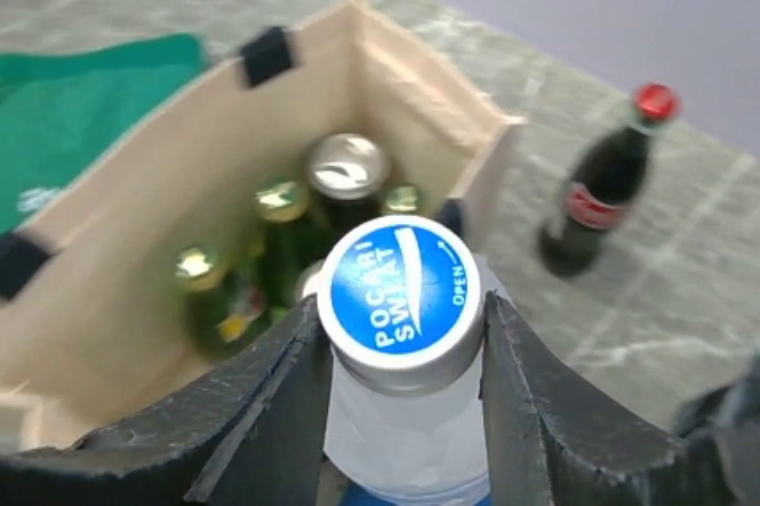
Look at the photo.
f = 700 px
(1) If this photo were flipped left to right, would the dark bottle located at (602,187) appear to the right or left of the blue cap located at (400,294)?
Solution: left
(2) Measured horizontally, which side edge of the photo is a shorter distance from the green cloth located at (34,120): right or left?
Solution: left
(3) Which border of the frame, left or right, lies nearest the dark bottle located at (602,187)?
Solution: right
(4) If the arm drove the camera straight at either of the red cap located at (657,102) or the blue cap located at (400,294) at the same speed, which would leave more time to stop before impact?
Solution: the red cap
(5) Gust hitting the green cloth located at (34,120) on its centre-facing side: would it move left or right in the photo?
Solution: left
